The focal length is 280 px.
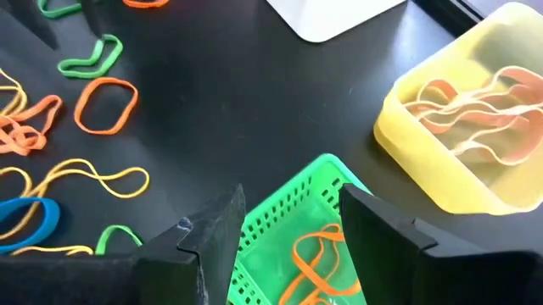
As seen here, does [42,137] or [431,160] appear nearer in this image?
[431,160]

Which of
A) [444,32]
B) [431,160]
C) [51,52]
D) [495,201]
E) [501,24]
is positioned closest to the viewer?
[495,201]

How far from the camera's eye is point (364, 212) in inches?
3.36

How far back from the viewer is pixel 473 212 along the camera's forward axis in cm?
21.2

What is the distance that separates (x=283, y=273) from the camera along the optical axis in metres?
0.216

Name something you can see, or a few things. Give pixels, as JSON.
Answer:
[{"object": "small green mesh basket", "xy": [296, 221]}, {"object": "orange band", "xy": [310, 253]}]

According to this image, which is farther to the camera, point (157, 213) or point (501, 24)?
point (501, 24)

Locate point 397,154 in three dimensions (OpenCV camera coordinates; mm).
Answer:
(116, 4, 251)

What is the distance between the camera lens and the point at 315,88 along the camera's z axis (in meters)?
0.290

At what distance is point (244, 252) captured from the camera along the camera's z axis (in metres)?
0.216

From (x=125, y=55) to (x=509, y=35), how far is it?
0.397 metres

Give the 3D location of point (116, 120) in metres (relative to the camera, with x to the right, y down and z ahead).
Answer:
(-0.148, -0.029, 0.264)

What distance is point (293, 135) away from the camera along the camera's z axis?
0.876 feet

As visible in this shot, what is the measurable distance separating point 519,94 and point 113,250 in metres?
0.405

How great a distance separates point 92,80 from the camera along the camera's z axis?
0.907 ft

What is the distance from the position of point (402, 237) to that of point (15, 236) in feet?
0.937

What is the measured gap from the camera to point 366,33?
324mm

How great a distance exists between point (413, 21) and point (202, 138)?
0.292 meters
